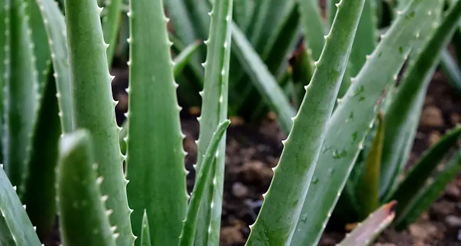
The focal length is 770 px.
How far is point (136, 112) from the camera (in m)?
0.719
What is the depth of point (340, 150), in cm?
75.9
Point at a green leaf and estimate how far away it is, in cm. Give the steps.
Position in the image: (43, 163)
Opposite edges: (40, 237), (50, 74)
Size in pixels = √((50 − 40)² + (237 − 74)²) = 163 px
Actual size ≈ 18.0 cm
Distance from the camera = focal length × actual size ÷ size in pixels = 770 × 18.0 ÷ 163 = 85.0 cm
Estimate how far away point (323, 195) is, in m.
0.753
